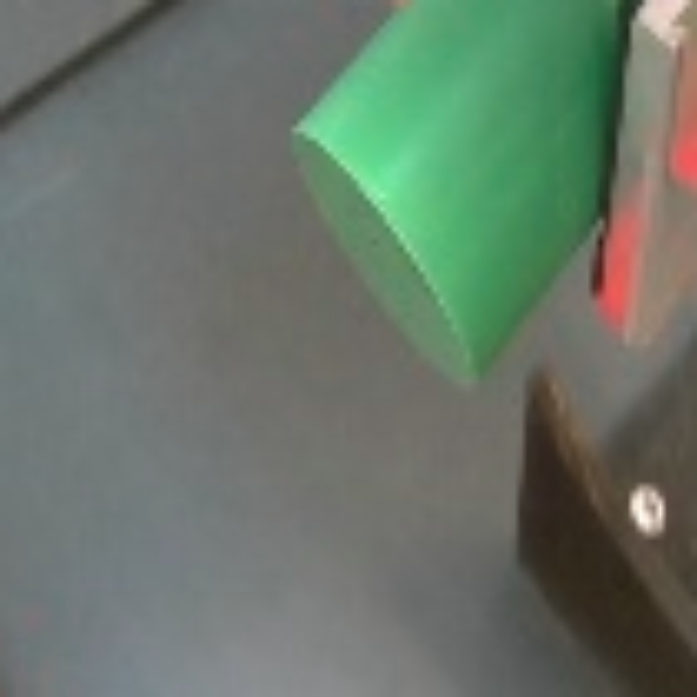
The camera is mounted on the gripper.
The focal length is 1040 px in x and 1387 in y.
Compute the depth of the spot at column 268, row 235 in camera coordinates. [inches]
14.1 inches
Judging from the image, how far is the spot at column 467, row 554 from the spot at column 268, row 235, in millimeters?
110 millimeters
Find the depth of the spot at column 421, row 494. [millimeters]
313 millimeters
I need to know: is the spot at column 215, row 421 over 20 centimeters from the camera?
yep
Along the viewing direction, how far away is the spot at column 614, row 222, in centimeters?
13.2 centimeters
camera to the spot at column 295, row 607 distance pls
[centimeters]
30.2 centimeters
